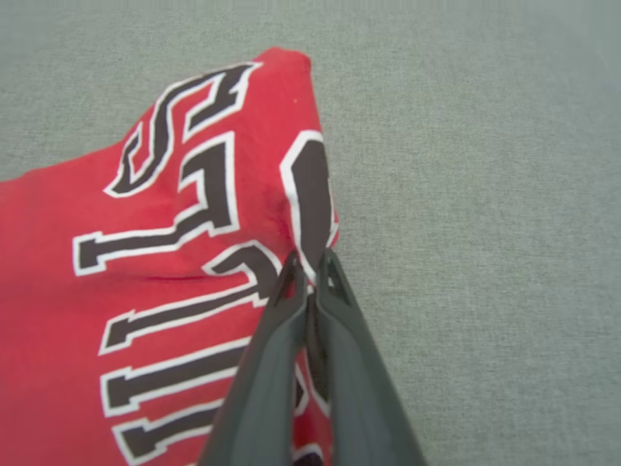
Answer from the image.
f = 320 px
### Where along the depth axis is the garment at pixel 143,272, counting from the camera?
15.8 cm.

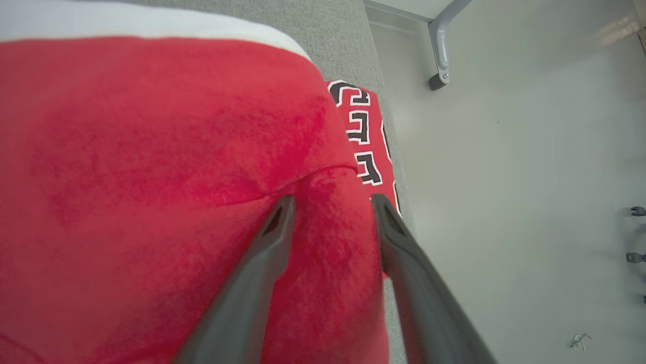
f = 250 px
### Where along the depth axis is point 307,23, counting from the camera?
22.0 cm.

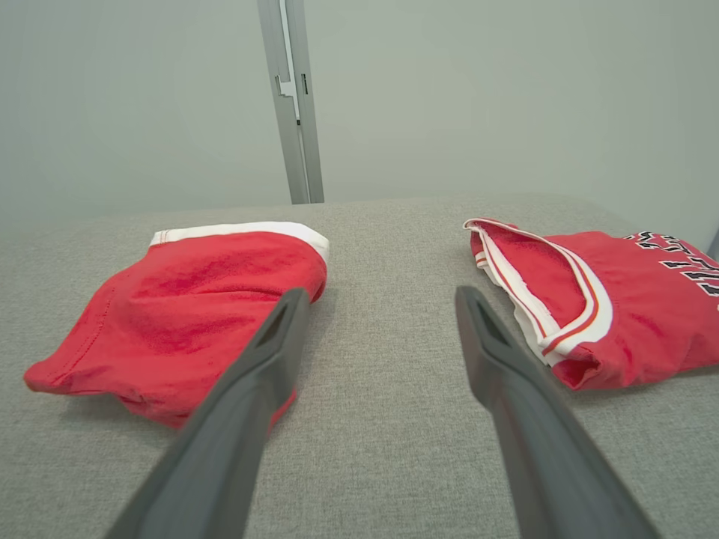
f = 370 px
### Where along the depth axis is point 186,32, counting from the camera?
59.1 cm.

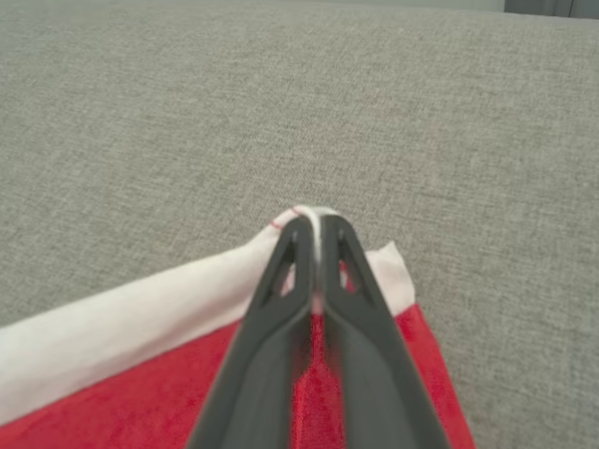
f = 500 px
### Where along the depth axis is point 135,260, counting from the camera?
14.6 cm.

